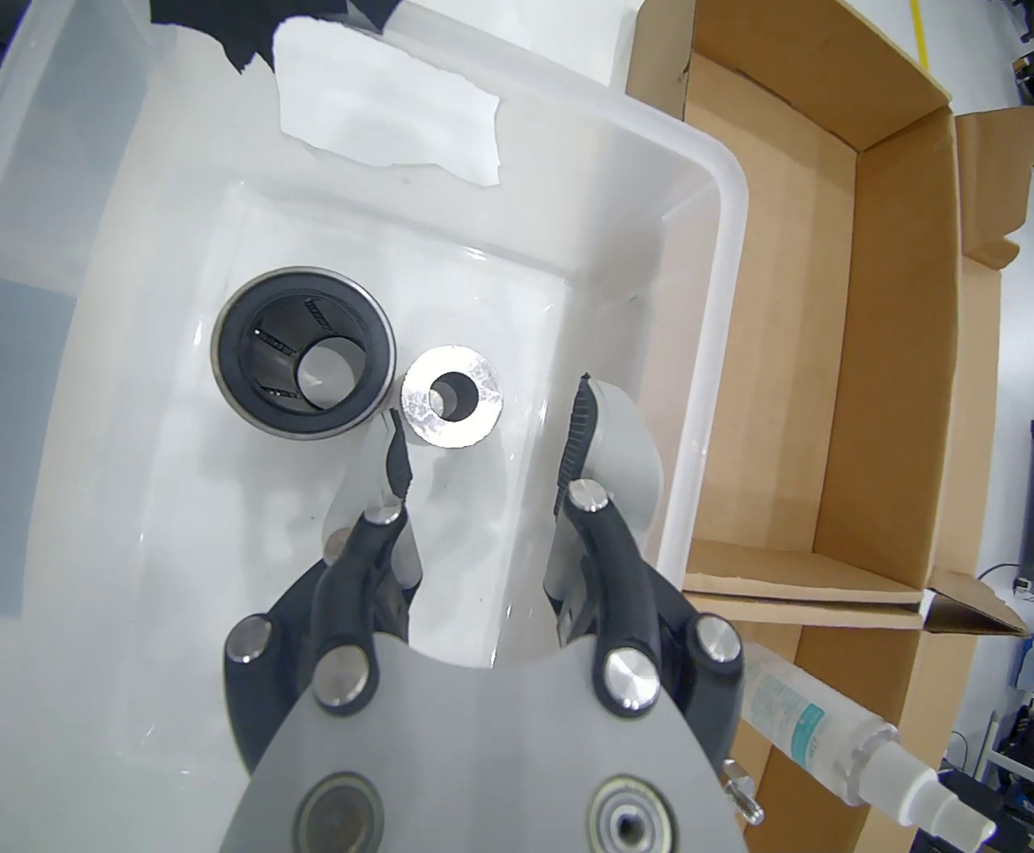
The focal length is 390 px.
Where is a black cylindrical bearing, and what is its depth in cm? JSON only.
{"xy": [292, 315], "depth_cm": 12.8}
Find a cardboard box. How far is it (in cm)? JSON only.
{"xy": [845, 496], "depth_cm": 24.6}
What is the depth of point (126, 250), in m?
0.157
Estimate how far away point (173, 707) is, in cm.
16.3
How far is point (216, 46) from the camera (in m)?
0.104
